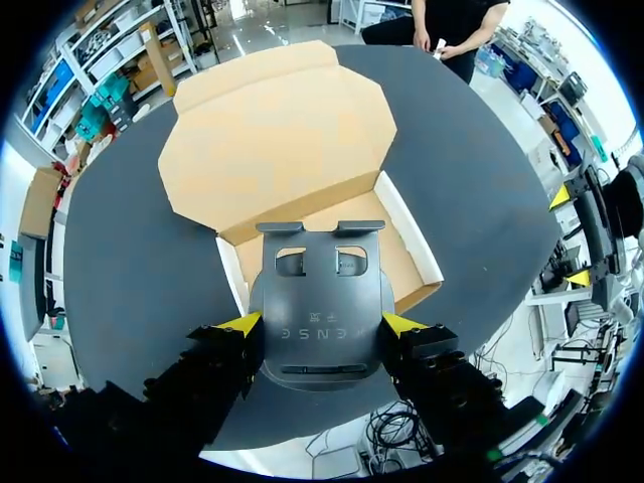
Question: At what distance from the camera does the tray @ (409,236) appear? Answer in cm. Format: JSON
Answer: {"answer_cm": 22.1}

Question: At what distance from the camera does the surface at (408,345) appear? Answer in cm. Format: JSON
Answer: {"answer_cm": 6.2}

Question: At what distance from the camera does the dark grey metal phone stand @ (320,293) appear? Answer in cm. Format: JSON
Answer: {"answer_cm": 8.8}

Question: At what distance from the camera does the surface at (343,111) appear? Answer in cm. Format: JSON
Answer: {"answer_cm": 19.4}

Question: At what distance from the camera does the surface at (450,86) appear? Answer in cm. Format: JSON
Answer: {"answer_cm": 35.6}

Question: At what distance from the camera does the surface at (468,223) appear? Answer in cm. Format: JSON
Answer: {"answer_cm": 25.0}

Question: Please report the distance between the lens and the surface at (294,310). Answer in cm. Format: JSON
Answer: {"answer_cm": 8.7}

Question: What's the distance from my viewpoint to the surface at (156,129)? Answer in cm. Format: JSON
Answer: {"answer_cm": 30.1}

